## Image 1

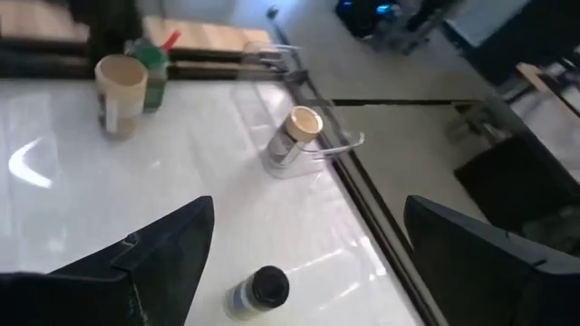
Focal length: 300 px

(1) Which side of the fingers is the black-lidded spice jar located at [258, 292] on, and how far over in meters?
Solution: left by 0.042 m
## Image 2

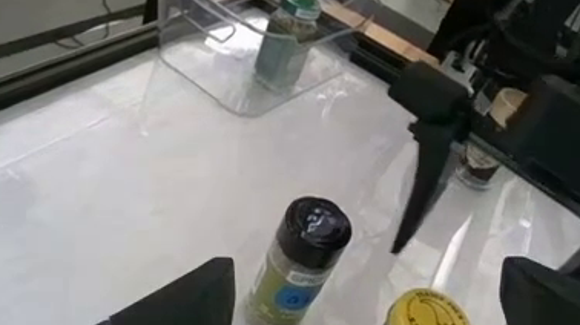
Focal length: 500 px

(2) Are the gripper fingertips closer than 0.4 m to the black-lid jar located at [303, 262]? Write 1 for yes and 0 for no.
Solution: 1
